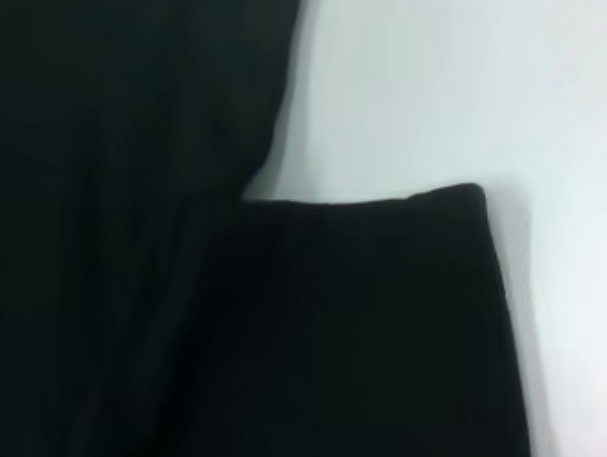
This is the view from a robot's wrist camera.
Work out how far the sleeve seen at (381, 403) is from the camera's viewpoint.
267mm

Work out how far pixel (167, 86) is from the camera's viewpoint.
328mm

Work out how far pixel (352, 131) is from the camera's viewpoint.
301mm

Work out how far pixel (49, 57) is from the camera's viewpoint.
350mm

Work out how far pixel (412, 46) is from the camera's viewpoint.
306mm

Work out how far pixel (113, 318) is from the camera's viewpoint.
301mm

